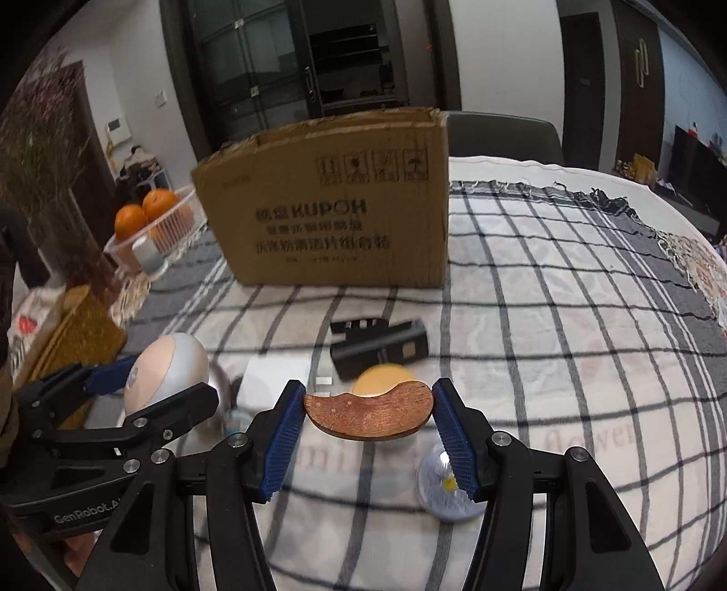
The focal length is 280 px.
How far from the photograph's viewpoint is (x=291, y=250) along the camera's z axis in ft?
0.82

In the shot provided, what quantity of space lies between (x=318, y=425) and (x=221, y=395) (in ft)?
0.38

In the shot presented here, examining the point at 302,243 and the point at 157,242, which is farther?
the point at 157,242

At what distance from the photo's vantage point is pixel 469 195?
1.314 feet

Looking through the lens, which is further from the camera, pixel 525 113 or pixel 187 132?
pixel 187 132

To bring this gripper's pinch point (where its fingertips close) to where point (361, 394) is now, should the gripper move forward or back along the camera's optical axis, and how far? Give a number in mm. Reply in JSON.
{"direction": "forward", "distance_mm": 23}

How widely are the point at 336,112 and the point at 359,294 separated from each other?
10.932 ft

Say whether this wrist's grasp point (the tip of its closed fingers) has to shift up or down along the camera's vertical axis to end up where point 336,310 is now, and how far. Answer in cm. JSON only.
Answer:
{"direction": "up", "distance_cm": 3.9}

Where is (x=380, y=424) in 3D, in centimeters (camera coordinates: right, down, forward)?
(0.5, 4.5, 10.6)

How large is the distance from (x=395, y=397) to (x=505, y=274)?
210 mm

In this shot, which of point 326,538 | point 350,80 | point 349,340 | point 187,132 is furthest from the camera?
point 350,80

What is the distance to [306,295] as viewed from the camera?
0.28 meters

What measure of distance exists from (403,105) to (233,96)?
1002 mm

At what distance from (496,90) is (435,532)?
1583 mm

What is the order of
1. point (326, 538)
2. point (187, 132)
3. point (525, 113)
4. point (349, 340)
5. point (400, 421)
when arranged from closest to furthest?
point (400, 421) → point (326, 538) → point (349, 340) → point (525, 113) → point (187, 132)

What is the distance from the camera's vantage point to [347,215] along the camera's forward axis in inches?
8.39

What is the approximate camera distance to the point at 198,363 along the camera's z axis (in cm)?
12.5

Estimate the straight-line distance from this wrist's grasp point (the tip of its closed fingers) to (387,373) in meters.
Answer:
0.03

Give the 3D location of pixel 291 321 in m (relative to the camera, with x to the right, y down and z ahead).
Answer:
(-0.072, 0.008, 0.258)

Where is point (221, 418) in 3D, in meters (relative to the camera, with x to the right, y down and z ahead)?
(-0.106, 0.076, 0.173)

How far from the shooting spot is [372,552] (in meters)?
0.12

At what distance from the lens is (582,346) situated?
18.7 centimetres

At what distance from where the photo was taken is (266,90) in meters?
1.12

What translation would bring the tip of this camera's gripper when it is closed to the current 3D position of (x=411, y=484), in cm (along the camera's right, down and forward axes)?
(2.5, 6.8, 1.7)

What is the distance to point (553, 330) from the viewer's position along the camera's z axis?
0.670 ft

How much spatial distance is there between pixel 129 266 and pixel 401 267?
1.791 feet

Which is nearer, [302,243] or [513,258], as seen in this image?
[302,243]
